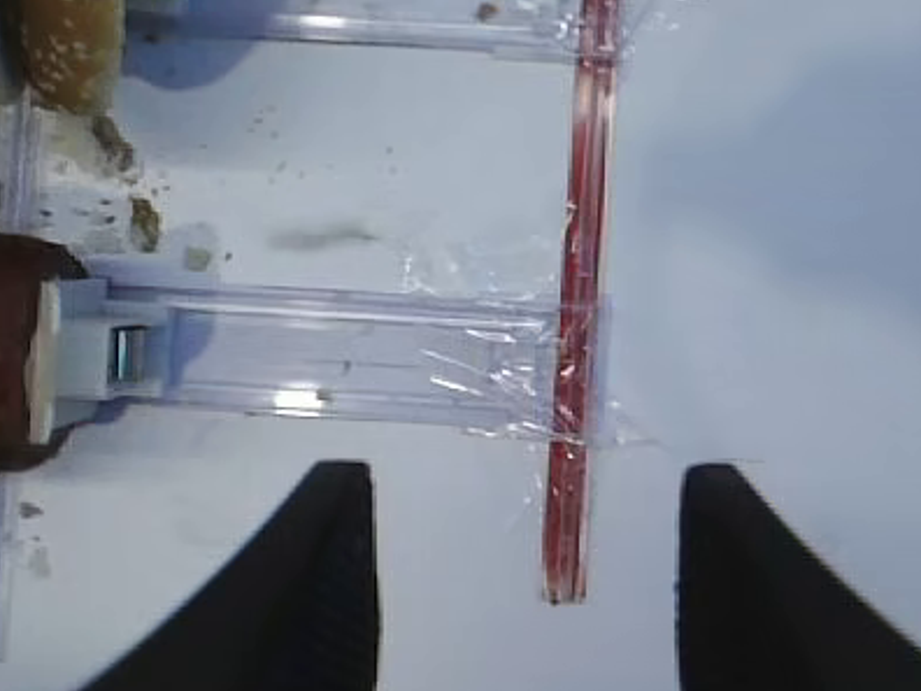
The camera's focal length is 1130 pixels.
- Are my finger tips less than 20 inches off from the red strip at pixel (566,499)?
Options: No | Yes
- Yes
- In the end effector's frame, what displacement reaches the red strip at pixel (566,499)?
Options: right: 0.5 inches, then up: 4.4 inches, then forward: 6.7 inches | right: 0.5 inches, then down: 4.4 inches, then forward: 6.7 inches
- right: 0.5 inches, then down: 4.4 inches, then forward: 6.7 inches
